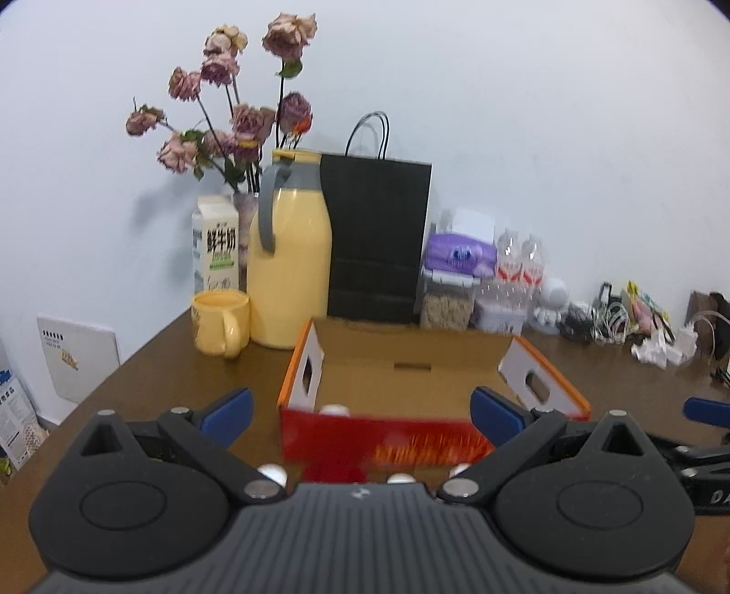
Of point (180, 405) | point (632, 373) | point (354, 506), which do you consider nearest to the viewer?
point (354, 506)

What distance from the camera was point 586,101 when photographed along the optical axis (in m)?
0.630

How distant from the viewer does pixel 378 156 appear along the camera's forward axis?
0.684m

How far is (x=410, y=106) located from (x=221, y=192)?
469 mm

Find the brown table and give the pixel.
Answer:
(174,366)

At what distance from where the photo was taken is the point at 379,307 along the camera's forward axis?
2.221 ft

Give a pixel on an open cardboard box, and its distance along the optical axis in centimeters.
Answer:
(411, 379), 49.1 centimeters

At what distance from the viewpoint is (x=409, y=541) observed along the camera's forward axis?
46 millimetres

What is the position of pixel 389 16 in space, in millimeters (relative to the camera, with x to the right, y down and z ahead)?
(63, -672, 581)

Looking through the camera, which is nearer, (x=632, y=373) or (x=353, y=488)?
(x=353, y=488)

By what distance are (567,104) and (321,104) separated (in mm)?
614

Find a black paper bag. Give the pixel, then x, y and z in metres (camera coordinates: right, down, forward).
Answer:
(377, 238), at (0.027, -0.128, 0.641)

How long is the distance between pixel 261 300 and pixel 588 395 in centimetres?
56.8

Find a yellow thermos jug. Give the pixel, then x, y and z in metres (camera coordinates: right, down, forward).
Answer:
(292, 274), at (-0.106, -0.047, 0.511)

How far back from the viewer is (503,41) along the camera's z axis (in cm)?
59.3

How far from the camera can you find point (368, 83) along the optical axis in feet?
2.097

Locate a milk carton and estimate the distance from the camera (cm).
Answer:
[219,249], 57.9 cm

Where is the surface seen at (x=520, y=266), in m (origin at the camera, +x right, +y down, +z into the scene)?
(0.366, -0.090, 0.728)

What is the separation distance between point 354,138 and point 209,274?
0.416 m

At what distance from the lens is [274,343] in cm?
53.7

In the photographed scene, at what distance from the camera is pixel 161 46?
1.896 feet

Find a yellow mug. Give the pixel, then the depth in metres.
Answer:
(221, 327), 0.474 metres

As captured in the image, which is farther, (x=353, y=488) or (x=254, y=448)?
(x=254, y=448)
